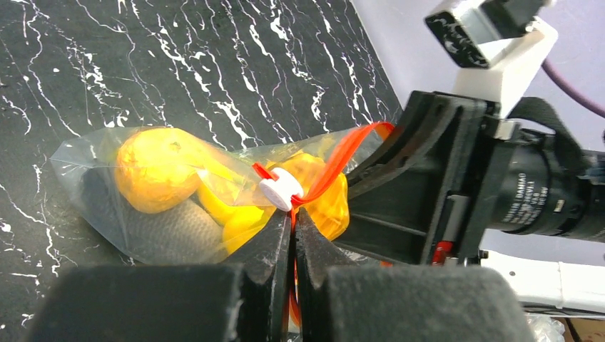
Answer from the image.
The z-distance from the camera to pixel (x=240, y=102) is 43.7cm.
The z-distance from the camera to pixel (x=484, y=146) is 15.8cm.
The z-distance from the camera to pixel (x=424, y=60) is 65.1cm.
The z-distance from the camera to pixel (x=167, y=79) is 38.3cm.
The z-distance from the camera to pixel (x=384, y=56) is 68.1cm.
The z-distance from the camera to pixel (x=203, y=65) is 41.6cm.
